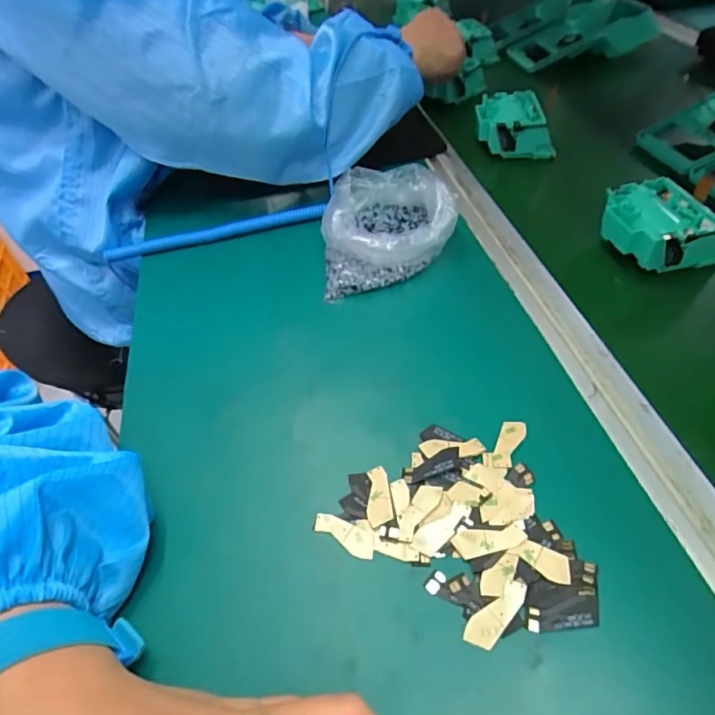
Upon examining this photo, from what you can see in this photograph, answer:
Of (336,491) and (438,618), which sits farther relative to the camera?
(336,491)

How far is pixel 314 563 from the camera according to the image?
0.264 m

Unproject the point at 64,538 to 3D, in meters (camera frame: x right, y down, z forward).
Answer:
(-0.134, 0.083, 0.226)

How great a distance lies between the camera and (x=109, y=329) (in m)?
0.563

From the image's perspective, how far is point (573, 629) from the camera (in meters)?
0.233

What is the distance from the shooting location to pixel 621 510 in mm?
266

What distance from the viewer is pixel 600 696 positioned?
21.8 cm

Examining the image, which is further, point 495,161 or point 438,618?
point 495,161

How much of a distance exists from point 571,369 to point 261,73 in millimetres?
328

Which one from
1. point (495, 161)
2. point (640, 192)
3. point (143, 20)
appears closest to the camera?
point (143, 20)

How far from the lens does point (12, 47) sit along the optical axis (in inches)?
15.67

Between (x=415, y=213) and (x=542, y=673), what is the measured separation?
365mm

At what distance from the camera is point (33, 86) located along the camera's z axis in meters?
0.427

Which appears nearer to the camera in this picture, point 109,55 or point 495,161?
point 109,55

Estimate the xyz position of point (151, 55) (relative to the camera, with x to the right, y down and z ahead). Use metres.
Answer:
(-0.157, -0.231, 0.377)

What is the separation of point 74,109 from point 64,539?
38.8cm

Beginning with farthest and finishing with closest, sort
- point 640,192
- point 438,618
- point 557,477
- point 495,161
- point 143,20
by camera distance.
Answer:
point 495,161 > point 640,192 > point 143,20 > point 557,477 > point 438,618

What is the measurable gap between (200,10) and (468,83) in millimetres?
393

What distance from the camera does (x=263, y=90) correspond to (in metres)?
0.398

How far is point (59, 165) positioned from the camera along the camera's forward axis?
0.474 meters

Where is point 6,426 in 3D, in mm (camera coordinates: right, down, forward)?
(-183, 36, 257)

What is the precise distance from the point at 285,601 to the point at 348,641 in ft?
0.124

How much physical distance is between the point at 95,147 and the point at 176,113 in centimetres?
10.8
